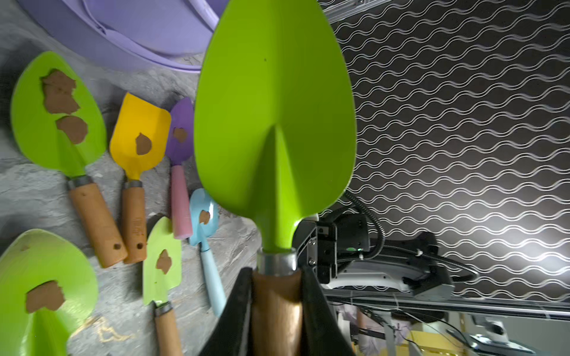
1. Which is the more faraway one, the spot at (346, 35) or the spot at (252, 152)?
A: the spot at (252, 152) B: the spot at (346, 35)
B
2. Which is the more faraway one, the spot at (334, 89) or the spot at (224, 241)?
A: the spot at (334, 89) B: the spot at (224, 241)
B
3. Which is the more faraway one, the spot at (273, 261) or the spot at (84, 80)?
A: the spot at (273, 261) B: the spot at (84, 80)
B
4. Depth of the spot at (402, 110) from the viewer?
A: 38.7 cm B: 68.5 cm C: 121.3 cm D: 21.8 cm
B
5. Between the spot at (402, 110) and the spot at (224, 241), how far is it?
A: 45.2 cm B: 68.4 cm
B
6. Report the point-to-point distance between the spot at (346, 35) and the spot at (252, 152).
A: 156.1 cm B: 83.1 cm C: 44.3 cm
B
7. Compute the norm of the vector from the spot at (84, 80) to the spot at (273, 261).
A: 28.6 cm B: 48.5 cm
A
